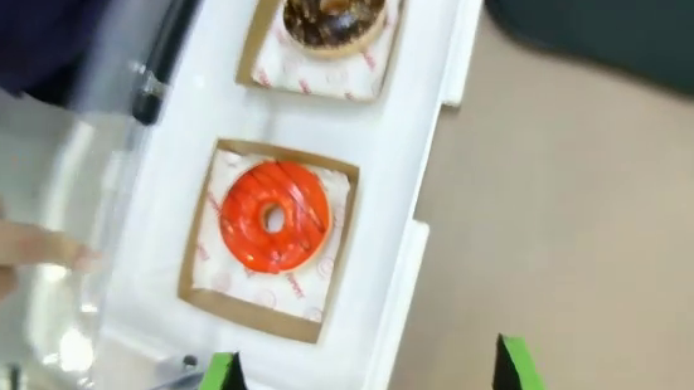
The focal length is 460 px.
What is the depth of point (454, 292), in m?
0.35
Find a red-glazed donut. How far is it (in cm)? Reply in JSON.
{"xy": [271, 185], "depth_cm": 35.4}
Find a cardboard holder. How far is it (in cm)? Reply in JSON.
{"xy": [271, 321], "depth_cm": 36.7}
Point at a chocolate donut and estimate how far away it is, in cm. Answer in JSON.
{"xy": [335, 13], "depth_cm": 36.9}
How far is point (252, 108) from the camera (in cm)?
40.9
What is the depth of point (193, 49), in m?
0.43
